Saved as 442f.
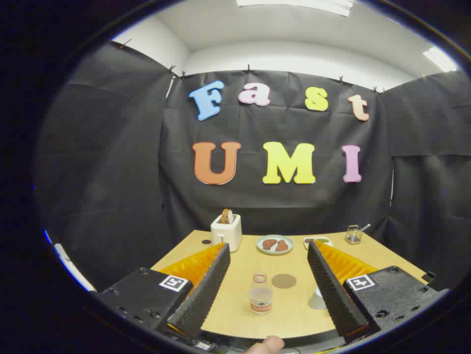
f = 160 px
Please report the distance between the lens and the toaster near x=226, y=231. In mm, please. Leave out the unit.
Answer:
738
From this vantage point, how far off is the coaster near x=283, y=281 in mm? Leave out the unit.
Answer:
461
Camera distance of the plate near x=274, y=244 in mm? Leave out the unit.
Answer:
787
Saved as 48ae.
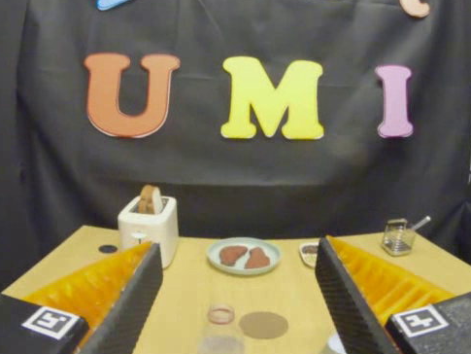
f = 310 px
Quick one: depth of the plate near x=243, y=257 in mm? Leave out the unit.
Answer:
890
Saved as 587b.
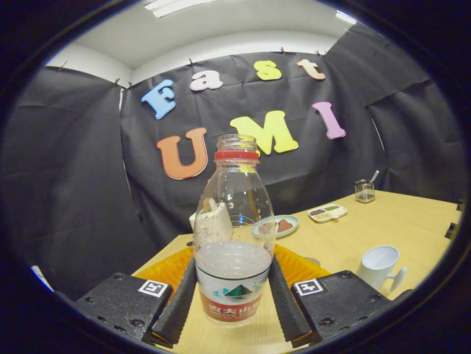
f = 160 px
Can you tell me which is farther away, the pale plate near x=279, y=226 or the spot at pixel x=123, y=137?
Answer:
spot at pixel x=123, y=137
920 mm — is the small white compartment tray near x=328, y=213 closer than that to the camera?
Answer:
yes
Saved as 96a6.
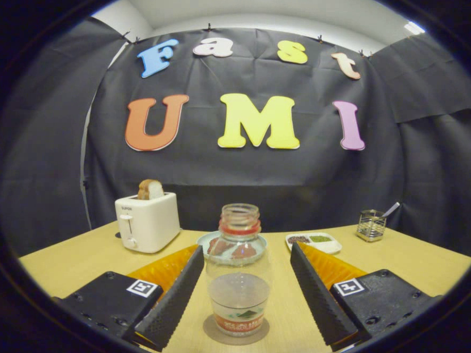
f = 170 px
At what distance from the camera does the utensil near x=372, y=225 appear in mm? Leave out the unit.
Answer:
432
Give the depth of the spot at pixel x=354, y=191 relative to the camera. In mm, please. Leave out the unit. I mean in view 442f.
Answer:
870
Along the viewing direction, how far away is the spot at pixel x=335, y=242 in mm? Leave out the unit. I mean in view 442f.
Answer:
721
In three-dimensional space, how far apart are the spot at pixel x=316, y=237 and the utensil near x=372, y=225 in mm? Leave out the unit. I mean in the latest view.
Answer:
221
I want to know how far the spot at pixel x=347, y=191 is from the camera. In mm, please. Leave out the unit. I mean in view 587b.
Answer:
832
